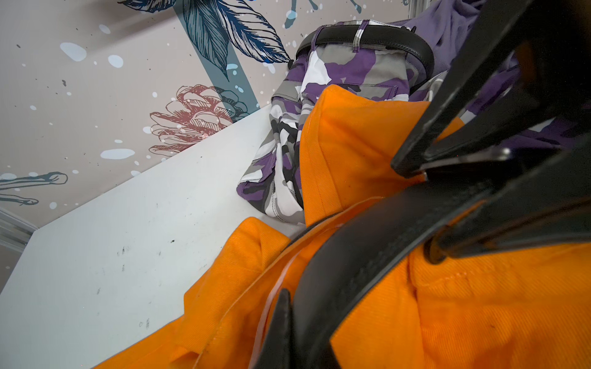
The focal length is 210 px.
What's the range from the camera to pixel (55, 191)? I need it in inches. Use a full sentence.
The range from the camera to pixel (55, 191) is 19.3 inches.
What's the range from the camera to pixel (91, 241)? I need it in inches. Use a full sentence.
The range from the camera to pixel (91, 241) is 15.7 inches.
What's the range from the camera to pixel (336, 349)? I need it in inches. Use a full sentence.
The range from the camera to pixel (336, 349) is 3.9 inches.
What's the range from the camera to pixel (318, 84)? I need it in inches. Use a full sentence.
The range from the camera to pixel (318, 84) is 16.6 inches.
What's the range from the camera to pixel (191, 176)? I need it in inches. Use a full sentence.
The range from the camera to pixel (191, 176) is 17.7 inches.
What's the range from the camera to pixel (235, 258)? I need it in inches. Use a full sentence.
The range from the camera to pixel (235, 258) is 8.7 inches.
